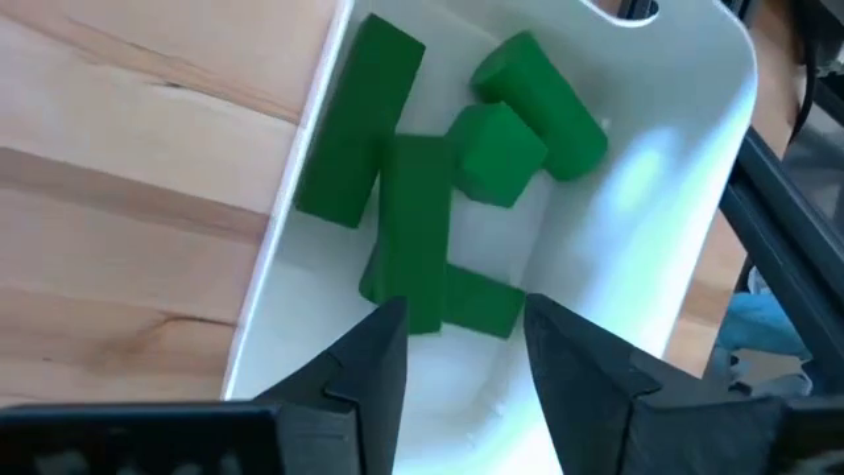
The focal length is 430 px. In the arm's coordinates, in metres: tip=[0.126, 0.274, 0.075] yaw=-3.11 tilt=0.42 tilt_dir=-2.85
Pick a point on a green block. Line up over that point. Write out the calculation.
Green block: at (385, 54)
Going straight down, the gripper lands at: (399, 255)
Offset right in the picture ~ 0.001 m
Offset up in the picture ~ 0.071 m
Picture right, in the arm's axes = (cos(yaw), sin(yaw)) = (cos(-3.11), sin(-3.11)) = (-1.000, -0.032)
Picture up, in the arm's axes = (-sin(yaw), cos(yaw)) = (0.032, -1.000)
Move = offset right * picture right + offset up * picture up = 0.001 * (-1.000, -0.032) + 0.071 * (0.032, -1.000) = (0.001, -0.071) m
New position = tip + move = (0.126, 0.274) + (0.001, -0.071) = (0.127, 0.203) m
Length of the move = sqrt(0.001**2 + (-0.071)**2) = 0.071 m
Lined up already (within 0.02 m)? 0.071 >= 0.02, so no
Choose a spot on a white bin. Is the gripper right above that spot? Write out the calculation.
White bin: at (596, 242)
Going straight down, the gripper lands at: (399, 255)
Offset right in the picture ~ 0.090 m
Offset up in the picture ~ -0.004 m
Picture right, in the arm's axes = (cos(yaw), sin(yaw)) = (cos(-3.11), sin(-3.11)) = (-1.000, -0.032)
Picture up, in the arm's axes = (-sin(yaw), cos(yaw)) = (0.032, -1.000)
Move = offset right * picture right + offset up * picture up = 0.090 * (-1.000, -0.032) + (-0.004) * (0.032, -1.000) = (-0.090, 0.001) m
New position = tip + move = (0.126, 0.274) + (-0.090, 0.001) = (0.036, 0.275) m
Length of the move = sqrt((-0.090)**2 + 0.001**2) = 0.090 m
Lined up (within 0.02 m)? 0.090 >= 0.02, so no
